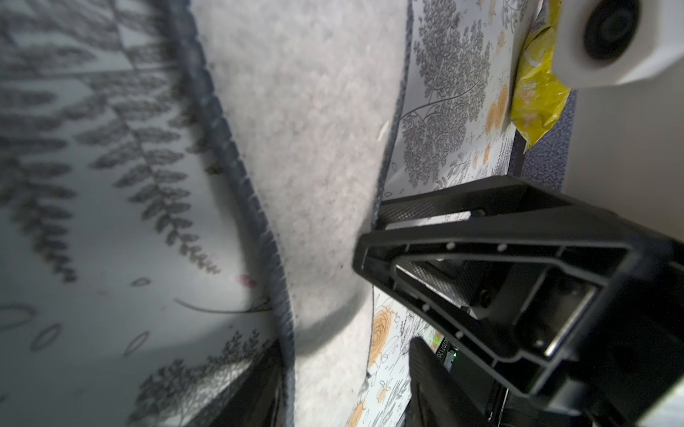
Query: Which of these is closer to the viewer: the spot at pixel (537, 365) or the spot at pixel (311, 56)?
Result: the spot at pixel (311, 56)
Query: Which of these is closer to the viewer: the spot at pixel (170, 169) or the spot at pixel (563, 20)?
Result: the spot at pixel (170, 169)
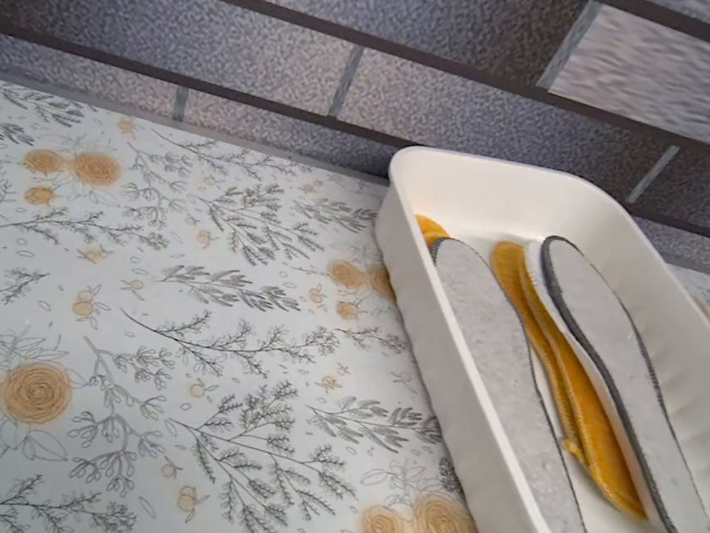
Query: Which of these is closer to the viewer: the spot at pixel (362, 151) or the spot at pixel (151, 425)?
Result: the spot at pixel (151, 425)
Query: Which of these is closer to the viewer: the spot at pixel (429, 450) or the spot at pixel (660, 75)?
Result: the spot at pixel (429, 450)
